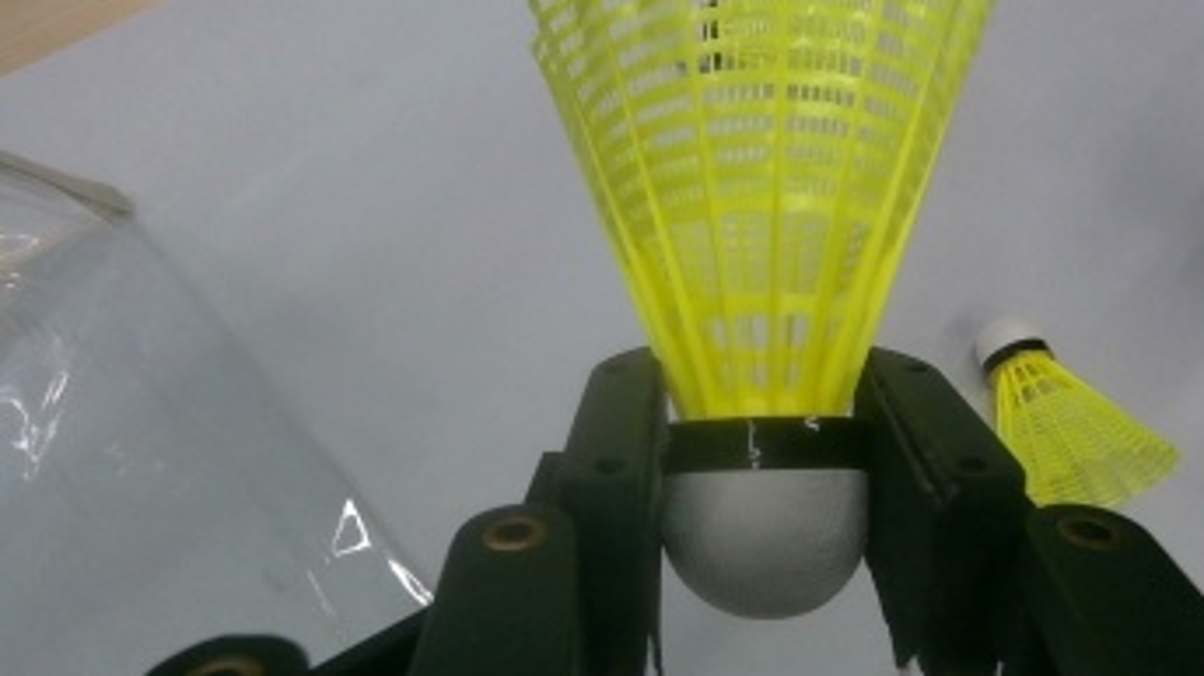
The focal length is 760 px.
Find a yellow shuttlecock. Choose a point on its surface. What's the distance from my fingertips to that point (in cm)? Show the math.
Where the fingertips would meet: at (756, 408), depth ≈ 11.2 cm
Yellow shuttlecock: at (1097, 460), depth ≈ 25.4 cm
Forward = object depth - fingertip depth = 25.4 - 11.2 = 14.2 cm
Right of the fingertips ≈ 12.9 cm
Down from the fingertips ≈ 2.6 cm
Straight-line distance = sqrt(forward^2 + right^2 + down^2) = sqrt(14.2^2 + 12.9^2 + 2.6^2) = 19.4 cm
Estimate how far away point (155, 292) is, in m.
0.274
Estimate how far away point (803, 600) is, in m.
0.090
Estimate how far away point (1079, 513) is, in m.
0.073
